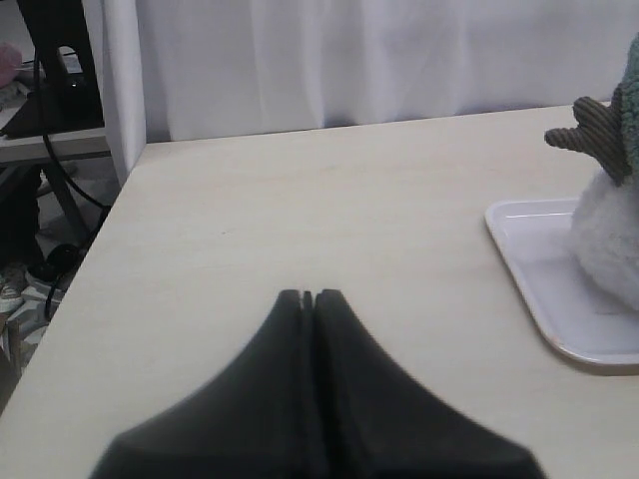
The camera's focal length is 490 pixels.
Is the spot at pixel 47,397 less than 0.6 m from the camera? Yes.
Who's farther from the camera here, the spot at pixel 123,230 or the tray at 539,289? That's the spot at pixel 123,230.
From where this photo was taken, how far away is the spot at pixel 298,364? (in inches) It's 3.2 in away.
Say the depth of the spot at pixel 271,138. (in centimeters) Approximately 67.7 cm.
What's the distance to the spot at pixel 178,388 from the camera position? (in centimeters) The depth is 33.9 cm.
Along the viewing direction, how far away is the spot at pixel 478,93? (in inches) 26.7 in, roughly.
